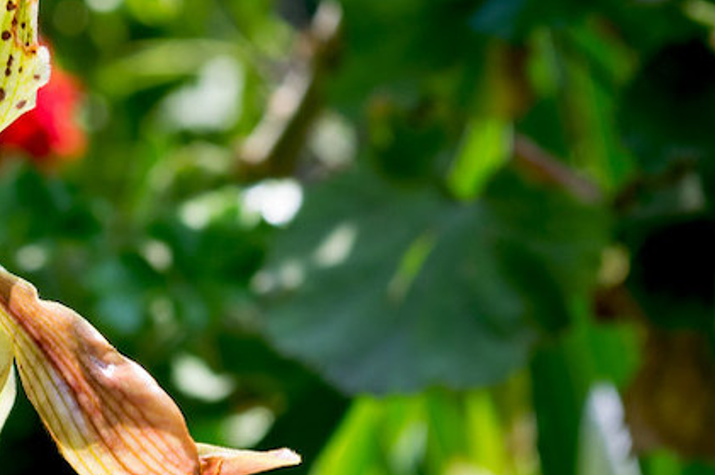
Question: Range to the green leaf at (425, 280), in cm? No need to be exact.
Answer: around 43 centimetres

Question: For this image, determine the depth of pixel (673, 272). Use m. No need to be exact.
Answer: around 0.42 metres

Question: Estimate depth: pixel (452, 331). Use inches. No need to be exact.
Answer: around 16 inches

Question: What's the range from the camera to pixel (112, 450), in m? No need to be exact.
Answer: around 0.24 metres

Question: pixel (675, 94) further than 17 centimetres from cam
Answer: yes

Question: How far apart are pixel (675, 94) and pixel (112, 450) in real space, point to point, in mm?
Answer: around 213 millimetres

